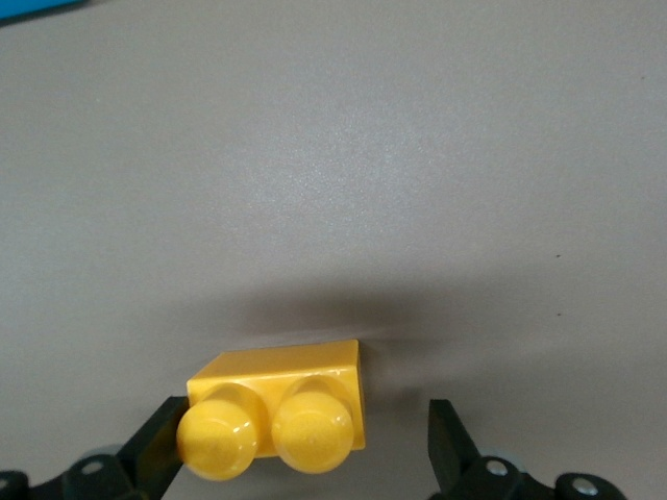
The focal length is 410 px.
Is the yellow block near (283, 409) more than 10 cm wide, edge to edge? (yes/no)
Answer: No.
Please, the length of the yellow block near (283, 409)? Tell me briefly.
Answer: Roughly 6 cm at its longest.
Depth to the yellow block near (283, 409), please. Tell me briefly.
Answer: The camera is 13 cm from the yellow block near (283, 409).
